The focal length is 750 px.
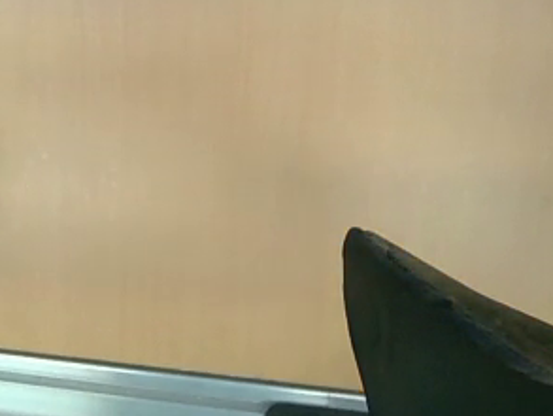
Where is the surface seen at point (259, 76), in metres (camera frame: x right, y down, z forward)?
(-0.009, -0.069, 0.391)

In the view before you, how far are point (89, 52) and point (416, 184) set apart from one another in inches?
7.32

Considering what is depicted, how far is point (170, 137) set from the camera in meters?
0.400

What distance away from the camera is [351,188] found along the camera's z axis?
1.335 feet

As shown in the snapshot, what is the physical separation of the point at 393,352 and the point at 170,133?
29.5 centimetres

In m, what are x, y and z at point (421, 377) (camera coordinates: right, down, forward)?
(0.019, 0.023, 0.107)

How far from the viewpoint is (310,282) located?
421mm

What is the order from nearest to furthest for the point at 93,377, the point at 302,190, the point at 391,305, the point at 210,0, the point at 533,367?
the point at 533,367, the point at 391,305, the point at 210,0, the point at 302,190, the point at 93,377

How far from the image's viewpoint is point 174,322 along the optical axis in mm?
429

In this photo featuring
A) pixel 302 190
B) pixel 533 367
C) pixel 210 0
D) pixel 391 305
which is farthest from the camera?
pixel 302 190

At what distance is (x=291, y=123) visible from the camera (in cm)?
39.8

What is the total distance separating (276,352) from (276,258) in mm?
56

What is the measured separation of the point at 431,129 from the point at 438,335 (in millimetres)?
309

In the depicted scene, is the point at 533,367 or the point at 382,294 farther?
the point at 382,294

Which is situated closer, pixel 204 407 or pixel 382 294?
pixel 382 294

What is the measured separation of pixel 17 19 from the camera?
382 millimetres

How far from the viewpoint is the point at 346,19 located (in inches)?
15.09

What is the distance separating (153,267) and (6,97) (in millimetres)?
126

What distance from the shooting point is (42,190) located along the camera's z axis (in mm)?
408

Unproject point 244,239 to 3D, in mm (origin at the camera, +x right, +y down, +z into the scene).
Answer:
(-18, 17, 415)

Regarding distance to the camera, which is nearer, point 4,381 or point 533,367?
point 533,367

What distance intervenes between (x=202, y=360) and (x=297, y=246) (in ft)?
0.286

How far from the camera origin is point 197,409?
1.453ft
